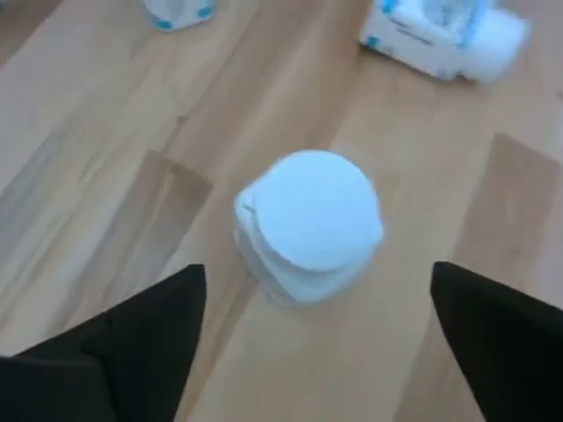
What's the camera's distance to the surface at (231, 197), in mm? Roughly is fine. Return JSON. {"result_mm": 200}
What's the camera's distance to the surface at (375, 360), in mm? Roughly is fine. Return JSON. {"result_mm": 187}
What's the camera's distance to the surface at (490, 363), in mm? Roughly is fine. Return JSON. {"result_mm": 80}
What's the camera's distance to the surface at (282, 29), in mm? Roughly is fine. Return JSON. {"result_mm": 234}
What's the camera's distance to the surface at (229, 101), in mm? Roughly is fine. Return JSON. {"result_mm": 216}
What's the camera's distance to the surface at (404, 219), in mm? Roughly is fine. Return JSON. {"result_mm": 210}
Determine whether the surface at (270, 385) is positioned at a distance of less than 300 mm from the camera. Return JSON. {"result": true}
